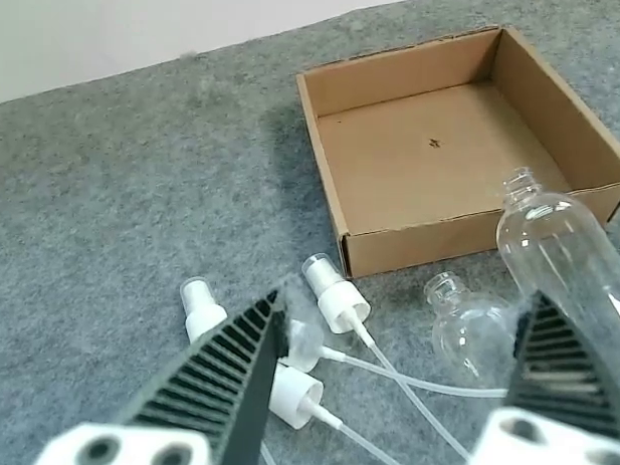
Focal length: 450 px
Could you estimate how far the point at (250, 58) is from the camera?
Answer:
411 millimetres
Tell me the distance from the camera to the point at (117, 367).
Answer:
241 millimetres
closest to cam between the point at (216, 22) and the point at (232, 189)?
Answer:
the point at (232, 189)
